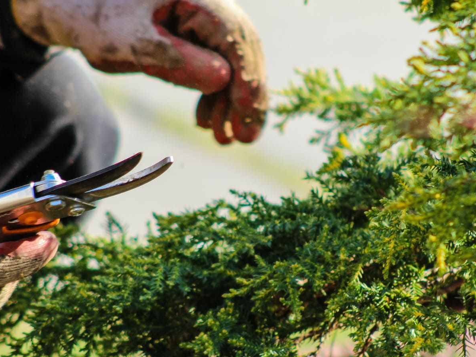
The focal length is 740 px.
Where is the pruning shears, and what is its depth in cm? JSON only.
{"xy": [33, 203], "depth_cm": 39.4}
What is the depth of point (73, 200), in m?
0.397
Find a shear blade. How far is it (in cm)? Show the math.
Pixel: (94, 179)
Edge pixels: (40, 196), (142, 154)
Size in the image = sqrt((142 - 40)^2 + (196 - 154)^2) = 110 px
Physical size ≈ 6.0 cm
Depth = focal length * physical size / size in the image = 740 * 6.0 / 110 = 40.4 cm
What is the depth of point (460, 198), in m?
0.306
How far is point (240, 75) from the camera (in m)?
0.538
